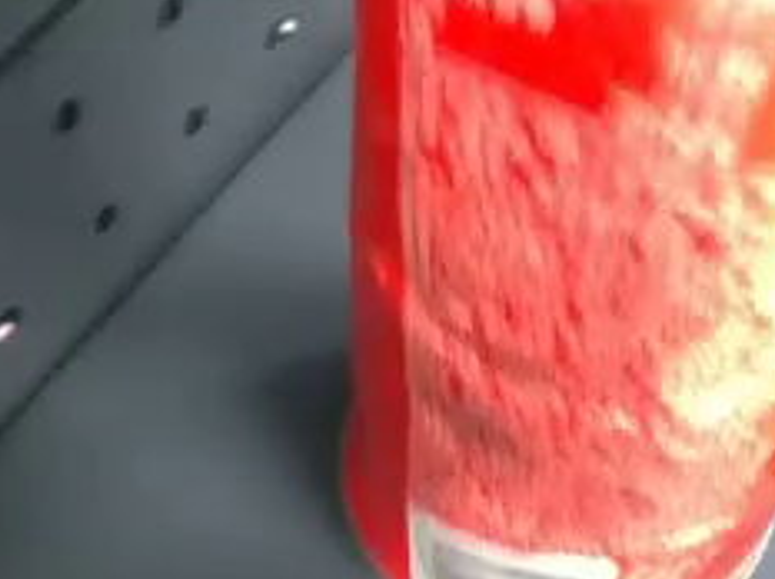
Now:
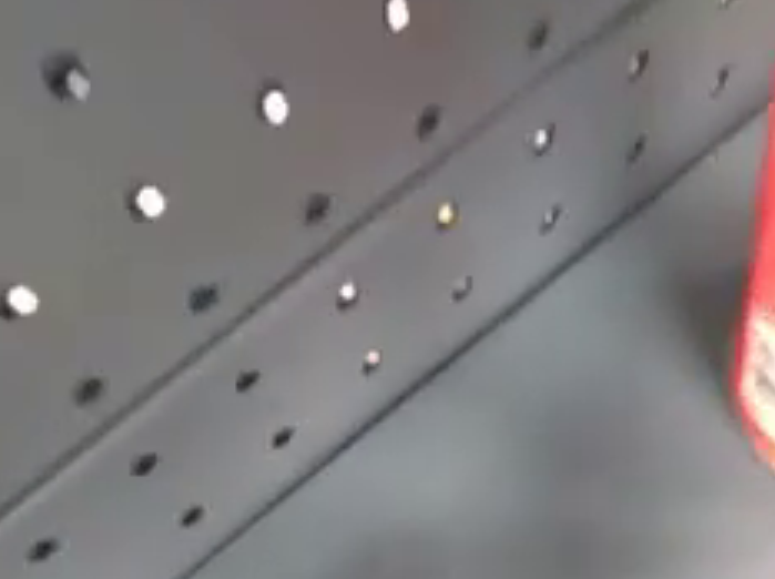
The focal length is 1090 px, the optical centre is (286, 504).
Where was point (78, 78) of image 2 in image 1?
out of view
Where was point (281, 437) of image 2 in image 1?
out of view
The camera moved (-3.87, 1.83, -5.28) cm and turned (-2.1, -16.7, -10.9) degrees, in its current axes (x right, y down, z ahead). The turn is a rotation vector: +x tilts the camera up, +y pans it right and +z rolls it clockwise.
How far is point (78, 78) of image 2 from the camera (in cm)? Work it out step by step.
In image 1: out of view, so can't triangulate
Estimated depth ≈ 14.3 cm
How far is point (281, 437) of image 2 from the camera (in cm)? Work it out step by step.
In image 1: out of view, so can't triangulate
Estimated depth ≈ 22.8 cm
